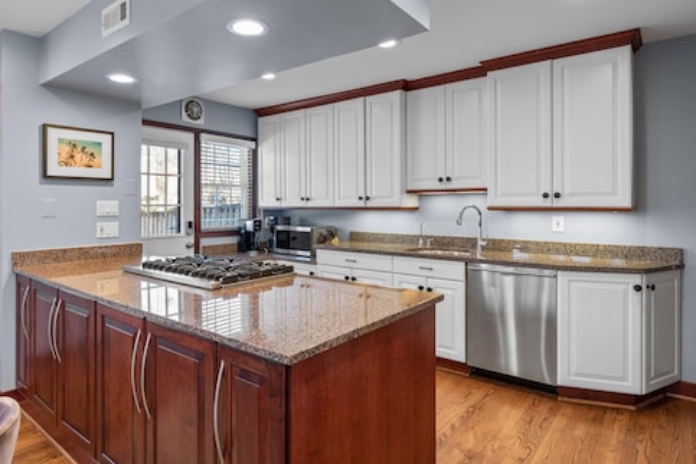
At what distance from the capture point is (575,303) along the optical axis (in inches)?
117

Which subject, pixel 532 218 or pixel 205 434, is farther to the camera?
pixel 532 218

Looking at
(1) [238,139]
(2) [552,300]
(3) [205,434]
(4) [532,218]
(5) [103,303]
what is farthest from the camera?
(1) [238,139]

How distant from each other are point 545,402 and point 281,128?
11.3 feet

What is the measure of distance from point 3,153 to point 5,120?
21 cm

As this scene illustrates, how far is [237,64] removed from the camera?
92.6 inches

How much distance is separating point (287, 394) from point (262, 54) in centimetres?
172

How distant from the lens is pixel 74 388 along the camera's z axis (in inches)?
80.6

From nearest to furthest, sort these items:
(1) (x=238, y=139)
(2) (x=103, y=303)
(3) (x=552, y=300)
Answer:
(2) (x=103, y=303) → (3) (x=552, y=300) → (1) (x=238, y=139)

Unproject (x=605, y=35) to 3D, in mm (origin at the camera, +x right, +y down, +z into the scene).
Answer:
(1657, -1281, 2905)

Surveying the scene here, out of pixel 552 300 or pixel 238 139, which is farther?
pixel 238 139

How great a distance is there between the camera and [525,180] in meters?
3.32

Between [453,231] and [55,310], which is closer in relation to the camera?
[55,310]

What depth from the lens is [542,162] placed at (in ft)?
10.6

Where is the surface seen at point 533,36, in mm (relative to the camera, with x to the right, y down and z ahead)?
(1213, -1291, 2911)

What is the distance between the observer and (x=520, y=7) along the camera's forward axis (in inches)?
97.2

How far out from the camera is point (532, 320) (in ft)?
10.2

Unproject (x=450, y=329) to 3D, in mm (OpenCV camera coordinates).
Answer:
(762, 729, 3453)

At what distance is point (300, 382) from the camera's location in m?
1.22

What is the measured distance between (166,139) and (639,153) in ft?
12.6

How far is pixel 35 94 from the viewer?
8.61 feet

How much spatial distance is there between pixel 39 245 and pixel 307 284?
1895 mm

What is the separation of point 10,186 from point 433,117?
3197 mm
